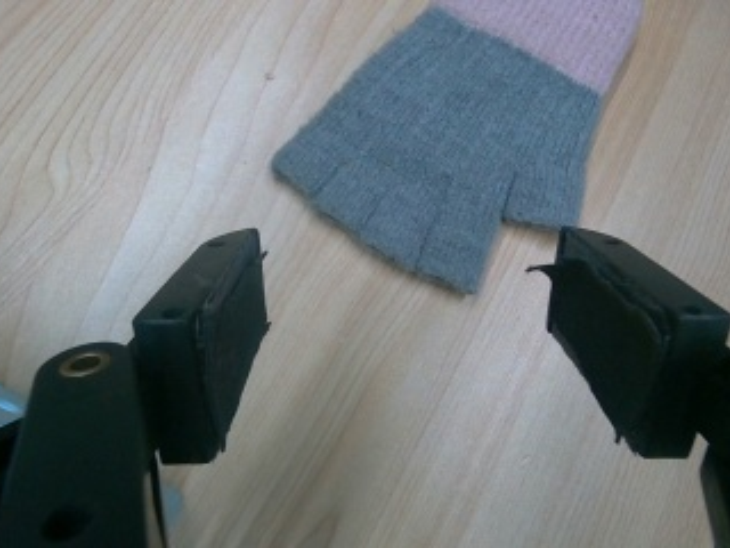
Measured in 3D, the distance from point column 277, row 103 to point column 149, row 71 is 2.1 inches.
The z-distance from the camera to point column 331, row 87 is 8.3 inches.
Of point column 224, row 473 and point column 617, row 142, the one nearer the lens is point column 224, row 473.
